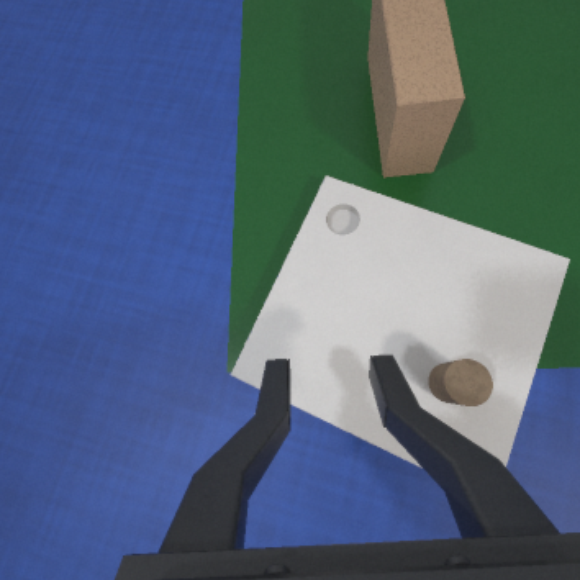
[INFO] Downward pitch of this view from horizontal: 73°
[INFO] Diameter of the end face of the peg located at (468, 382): 19 millimeters
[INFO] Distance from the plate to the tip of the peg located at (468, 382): 30 millimeters
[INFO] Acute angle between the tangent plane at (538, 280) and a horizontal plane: 0°
